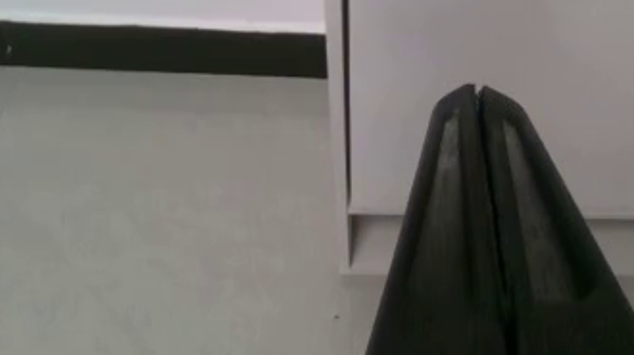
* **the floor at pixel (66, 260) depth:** 68.5cm
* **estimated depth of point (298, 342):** 62.9cm
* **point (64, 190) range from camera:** 72.4cm
